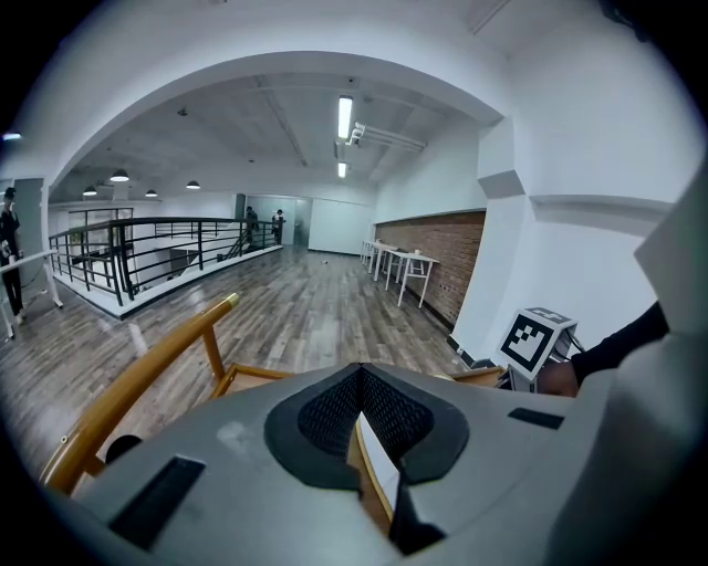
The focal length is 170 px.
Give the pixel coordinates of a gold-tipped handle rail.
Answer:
[143, 370]

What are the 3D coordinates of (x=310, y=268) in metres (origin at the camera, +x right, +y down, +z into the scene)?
(-1.148, -0.360, 3.969)

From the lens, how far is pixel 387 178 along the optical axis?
4666 millimetres

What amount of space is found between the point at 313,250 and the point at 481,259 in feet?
18.114

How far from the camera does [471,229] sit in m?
1.672

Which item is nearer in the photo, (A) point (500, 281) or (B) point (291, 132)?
(A) point (500, 281)

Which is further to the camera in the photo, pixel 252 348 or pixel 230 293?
pixel 230 293

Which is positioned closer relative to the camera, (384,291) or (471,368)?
(471,368)

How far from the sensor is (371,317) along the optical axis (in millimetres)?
1998

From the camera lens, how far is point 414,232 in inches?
123.69

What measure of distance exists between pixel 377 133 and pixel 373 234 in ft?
12.113

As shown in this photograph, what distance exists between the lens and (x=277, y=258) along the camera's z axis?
4576 mm

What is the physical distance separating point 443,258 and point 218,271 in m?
3.935

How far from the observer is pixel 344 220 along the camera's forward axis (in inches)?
223.79

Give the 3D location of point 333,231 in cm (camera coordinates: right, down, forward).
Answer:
(-85.5, -181.5, 575.2)

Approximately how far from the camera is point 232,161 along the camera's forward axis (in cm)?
436.2

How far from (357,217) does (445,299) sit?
4.582 meters

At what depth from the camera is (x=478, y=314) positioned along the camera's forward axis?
50.29 inches
